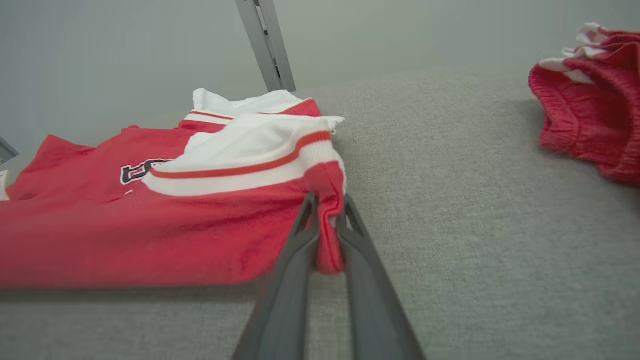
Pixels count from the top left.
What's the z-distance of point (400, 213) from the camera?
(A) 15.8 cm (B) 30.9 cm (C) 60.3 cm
(A) 15.8 cm

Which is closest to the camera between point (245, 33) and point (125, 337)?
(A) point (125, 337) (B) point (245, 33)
(A) point (125, 337)

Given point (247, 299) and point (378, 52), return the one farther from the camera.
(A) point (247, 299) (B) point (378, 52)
(B) point (378, 52)

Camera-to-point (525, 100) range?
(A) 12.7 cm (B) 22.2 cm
(B) 22.2 cm

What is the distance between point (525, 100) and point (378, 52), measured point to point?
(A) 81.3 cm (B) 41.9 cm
(B) 41.9 cm

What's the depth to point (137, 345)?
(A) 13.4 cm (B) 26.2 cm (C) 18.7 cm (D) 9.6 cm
(A) 13.4 cm

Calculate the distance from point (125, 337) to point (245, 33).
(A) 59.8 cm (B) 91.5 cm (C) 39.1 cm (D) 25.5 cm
(A) 59.8 cm

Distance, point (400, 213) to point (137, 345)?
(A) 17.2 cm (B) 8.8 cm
(A) 17.2 cm

